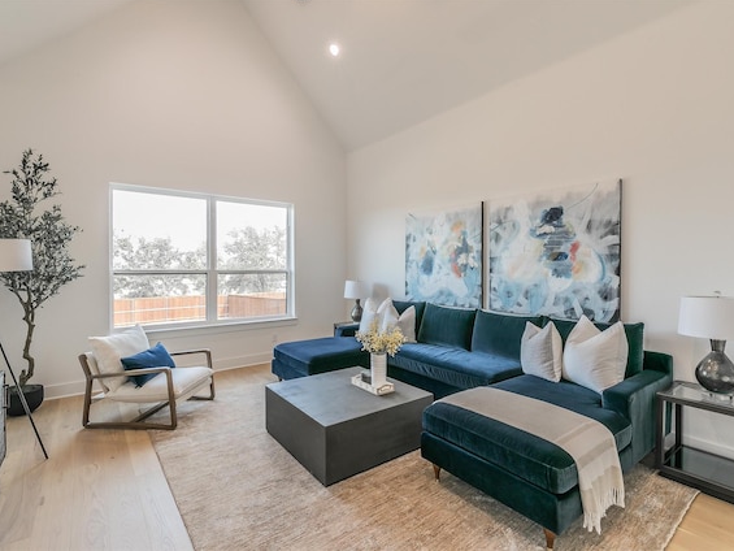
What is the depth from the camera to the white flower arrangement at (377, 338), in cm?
287.2
